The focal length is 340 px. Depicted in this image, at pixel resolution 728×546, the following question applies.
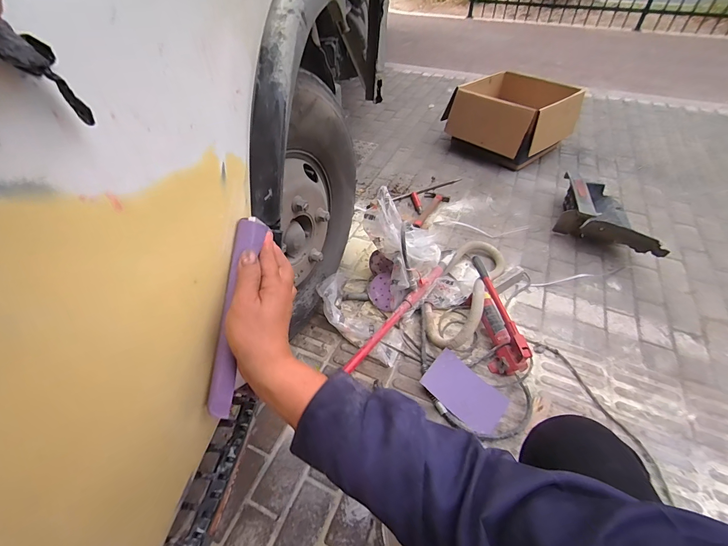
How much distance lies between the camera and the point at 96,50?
0.213 m

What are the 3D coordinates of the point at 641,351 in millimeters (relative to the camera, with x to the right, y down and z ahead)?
(889, 251, 1080)

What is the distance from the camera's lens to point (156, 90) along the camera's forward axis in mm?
269

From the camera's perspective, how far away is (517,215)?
152.4cm

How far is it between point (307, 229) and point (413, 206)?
32.62 inches

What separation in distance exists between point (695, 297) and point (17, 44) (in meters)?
1.701

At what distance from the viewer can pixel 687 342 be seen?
1.091 metres

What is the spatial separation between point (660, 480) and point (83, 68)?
1246 millimetres

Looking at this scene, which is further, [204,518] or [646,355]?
[646,355]

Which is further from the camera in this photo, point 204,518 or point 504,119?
point 504,119

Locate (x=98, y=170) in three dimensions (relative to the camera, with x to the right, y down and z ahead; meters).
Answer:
(-0.177, -0.068, 0.225)

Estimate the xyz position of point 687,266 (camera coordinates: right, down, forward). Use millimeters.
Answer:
(1257, -25, 1311)

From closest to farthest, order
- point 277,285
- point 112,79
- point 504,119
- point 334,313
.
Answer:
point 112,79, point 277,285, point 334,313, point 504,119

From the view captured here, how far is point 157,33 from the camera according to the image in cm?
26.2

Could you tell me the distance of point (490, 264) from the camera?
1.317 meters

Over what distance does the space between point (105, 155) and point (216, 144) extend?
14.2cm

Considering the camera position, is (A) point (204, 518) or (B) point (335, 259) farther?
(B) point (335, 259)

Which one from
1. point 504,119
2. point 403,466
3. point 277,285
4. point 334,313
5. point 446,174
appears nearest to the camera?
point 403,466

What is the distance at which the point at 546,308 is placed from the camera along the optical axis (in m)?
1.193

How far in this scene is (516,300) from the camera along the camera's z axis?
122.1 cm

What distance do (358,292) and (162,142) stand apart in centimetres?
97.3

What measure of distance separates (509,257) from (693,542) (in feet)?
4.064

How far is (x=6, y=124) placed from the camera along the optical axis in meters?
0.169
